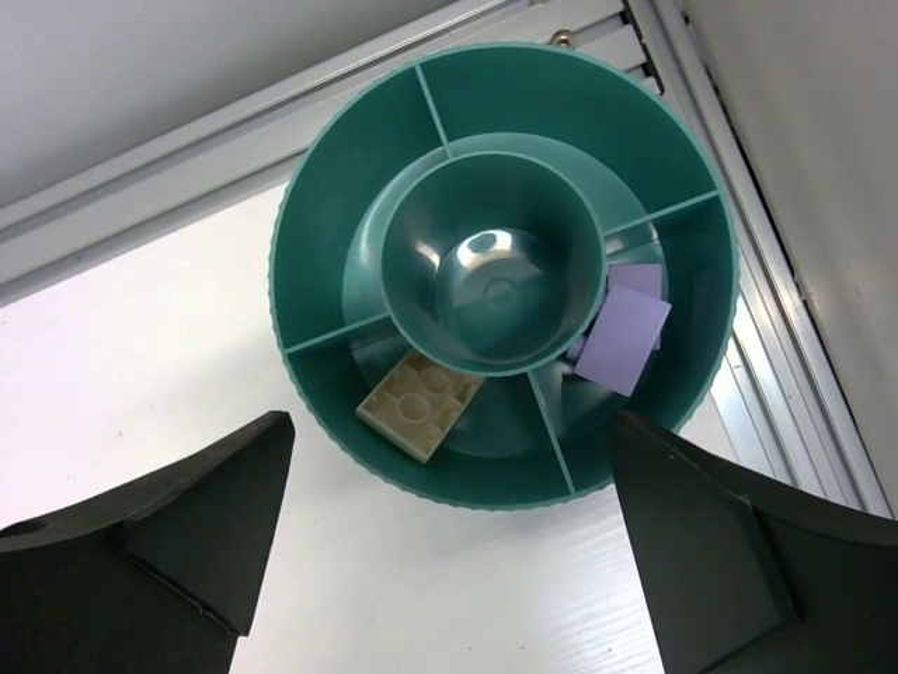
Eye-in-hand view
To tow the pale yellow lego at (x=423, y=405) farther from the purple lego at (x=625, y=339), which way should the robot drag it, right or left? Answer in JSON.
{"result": "left"}
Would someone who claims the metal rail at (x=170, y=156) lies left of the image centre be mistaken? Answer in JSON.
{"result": "no"}
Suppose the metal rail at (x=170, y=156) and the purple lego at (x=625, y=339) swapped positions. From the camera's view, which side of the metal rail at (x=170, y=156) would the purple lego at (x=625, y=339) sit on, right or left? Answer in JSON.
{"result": "left"}
